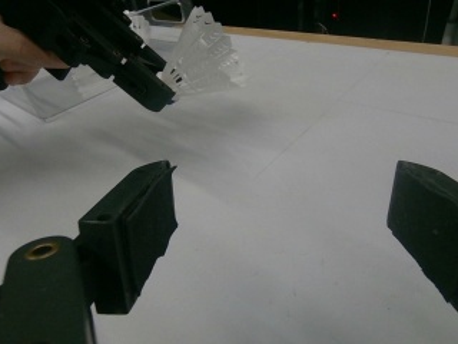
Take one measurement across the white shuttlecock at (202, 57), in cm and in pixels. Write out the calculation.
Real size ≈ 5.2 cm
Opposite edges: (176, 44), (243, 79)
Size in the image = sqrt((243 - 176)^2 + (79 - 44)^2) = 76 px
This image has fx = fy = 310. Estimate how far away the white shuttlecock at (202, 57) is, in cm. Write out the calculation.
Distance = focal length * real size / size in the image = 310 * 5.2 / 76 = 21.2 cm
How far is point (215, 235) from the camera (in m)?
0.19
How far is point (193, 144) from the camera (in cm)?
26.9
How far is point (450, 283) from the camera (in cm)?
7.7
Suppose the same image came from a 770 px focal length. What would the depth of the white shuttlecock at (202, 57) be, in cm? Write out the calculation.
Distance = focal length * real size / size in the image = 770 * 5.2 / 76 = 52.7 cm
